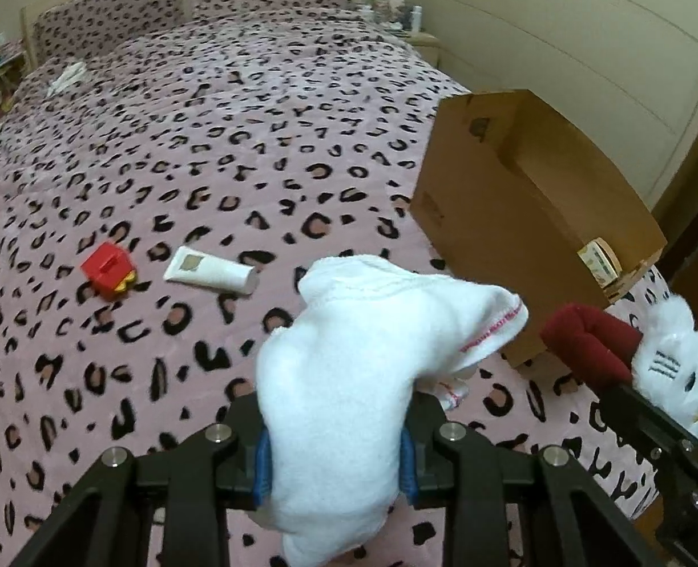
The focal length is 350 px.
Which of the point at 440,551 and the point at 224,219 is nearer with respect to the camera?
the point at 440,551

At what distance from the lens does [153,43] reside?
2.996 ft

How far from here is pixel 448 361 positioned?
102 millimetres

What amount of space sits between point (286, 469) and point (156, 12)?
5.740 feet

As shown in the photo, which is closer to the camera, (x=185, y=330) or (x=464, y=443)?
(x=464, y=443)

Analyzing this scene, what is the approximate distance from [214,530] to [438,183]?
35.5 centimetres

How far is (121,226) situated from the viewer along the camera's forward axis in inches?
15.81

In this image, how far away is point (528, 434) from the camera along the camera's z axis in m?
0.293

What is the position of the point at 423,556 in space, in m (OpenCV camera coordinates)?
(0.068, 0.242, 0.236)

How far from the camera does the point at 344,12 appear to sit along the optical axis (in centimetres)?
115.1

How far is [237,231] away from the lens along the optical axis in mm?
401

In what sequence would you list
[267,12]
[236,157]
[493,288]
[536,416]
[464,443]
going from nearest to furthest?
[464,443] < [493,288] < [536,416] < [236,157] < [267,12]

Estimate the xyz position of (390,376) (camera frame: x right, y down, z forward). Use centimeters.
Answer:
(1.0, 2.3, 8.5)

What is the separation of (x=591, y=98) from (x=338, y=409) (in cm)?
127.5

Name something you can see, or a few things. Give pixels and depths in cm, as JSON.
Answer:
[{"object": "red toy block", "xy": [108, 270], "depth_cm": 32.3}, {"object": "white sock", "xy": [362, 361], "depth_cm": 8.6}, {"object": "white tube", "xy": [211, 270], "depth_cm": 34.2}]

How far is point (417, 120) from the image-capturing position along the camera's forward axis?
58.8 cm

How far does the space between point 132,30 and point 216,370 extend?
1.619 meters

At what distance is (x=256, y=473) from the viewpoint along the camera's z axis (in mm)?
69
